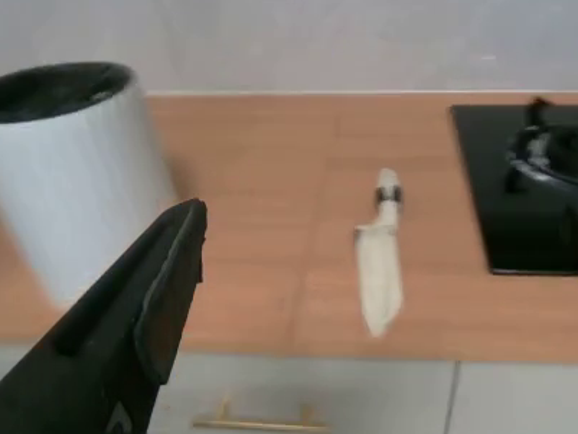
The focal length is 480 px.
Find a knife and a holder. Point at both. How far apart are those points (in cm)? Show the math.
Knife: at (381, 261), depth ≈ 49.3 cm
Holder: at (75, 170), depth ≈ 37.8 cm
Difference across the image ≈ 26.4 cm
Depth difference = 49.3 - 37.8 = 11.5 cm
Total distance = sqrt(difference across the image^2 + depth difference^2) = sqrt(26.4^2 + 11.5^2) = 28.8 cm
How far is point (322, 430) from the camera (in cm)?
53.9
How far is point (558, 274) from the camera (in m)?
0.49
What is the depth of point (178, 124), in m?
0.81
